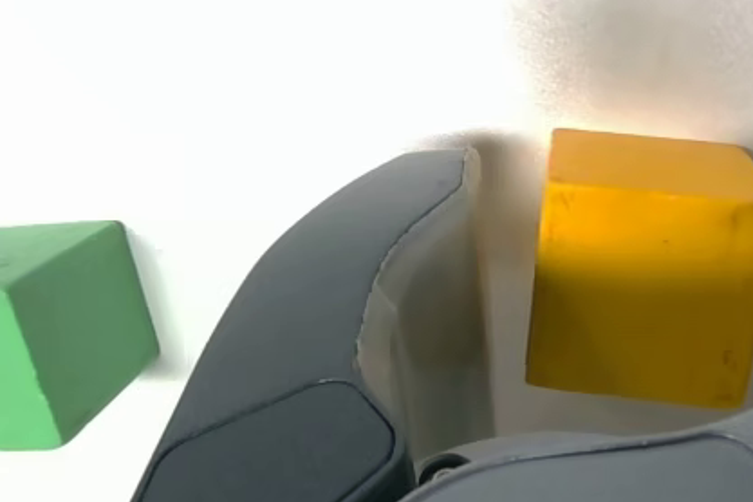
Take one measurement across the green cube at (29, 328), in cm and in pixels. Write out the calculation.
Physical size ≈ 5.4 cm
Edge pixels: (29, 226), (29, 450)
Apparent size = 450 - 226 = 224 px
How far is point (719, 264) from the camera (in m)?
0.12
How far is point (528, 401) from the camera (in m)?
0.18
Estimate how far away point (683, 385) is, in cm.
12.7
